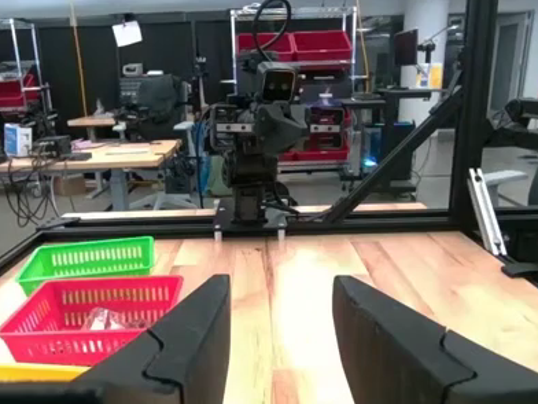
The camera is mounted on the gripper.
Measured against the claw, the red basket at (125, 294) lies left.
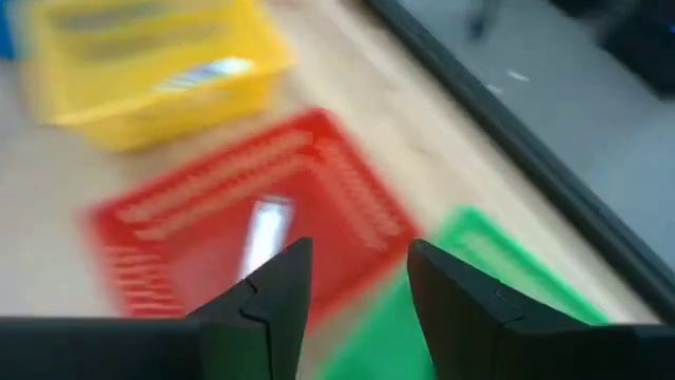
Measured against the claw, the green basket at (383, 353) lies right.
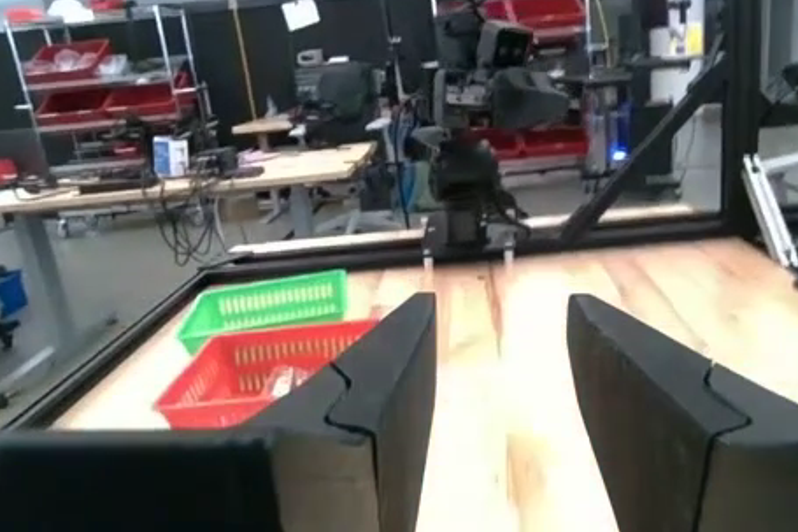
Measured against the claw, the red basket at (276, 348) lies left.
